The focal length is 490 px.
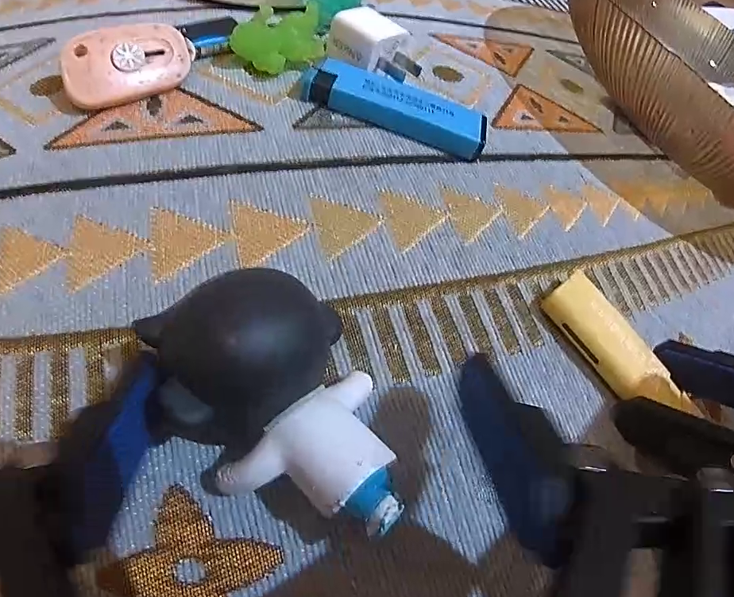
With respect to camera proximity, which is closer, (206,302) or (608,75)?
(206,302)

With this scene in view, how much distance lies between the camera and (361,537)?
4.49 inches

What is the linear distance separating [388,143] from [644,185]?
0.154 m

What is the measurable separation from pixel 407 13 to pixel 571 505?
0.950ft

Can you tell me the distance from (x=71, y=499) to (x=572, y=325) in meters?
0.153

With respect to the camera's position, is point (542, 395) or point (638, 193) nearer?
point (542, 395)

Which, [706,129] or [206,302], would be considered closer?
[206,302]

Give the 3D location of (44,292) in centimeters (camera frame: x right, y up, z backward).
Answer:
(-9.4, -0.1, -12.1)

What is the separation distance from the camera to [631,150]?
0.833 feet

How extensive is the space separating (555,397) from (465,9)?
0.917ft

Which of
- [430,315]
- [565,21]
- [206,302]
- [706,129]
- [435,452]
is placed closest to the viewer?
[206,302]

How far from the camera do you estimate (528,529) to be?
0.265ft

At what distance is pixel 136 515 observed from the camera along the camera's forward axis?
10.1cm

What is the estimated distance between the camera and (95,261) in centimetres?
13.1

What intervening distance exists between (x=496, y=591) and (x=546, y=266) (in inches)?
4.63

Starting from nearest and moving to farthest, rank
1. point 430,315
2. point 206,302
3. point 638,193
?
point 206,302 < point 430,315 < point 638,193

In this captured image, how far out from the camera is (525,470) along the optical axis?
8.7cm

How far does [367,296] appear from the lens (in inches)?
5.97

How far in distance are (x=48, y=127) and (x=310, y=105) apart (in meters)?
0.111

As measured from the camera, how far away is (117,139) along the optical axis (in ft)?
0.517

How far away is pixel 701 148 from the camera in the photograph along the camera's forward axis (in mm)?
207

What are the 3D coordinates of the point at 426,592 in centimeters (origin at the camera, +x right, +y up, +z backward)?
(1.8, -7.7, -11.0)

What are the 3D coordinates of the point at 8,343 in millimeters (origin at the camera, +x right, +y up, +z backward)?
(-99, -16, -110)
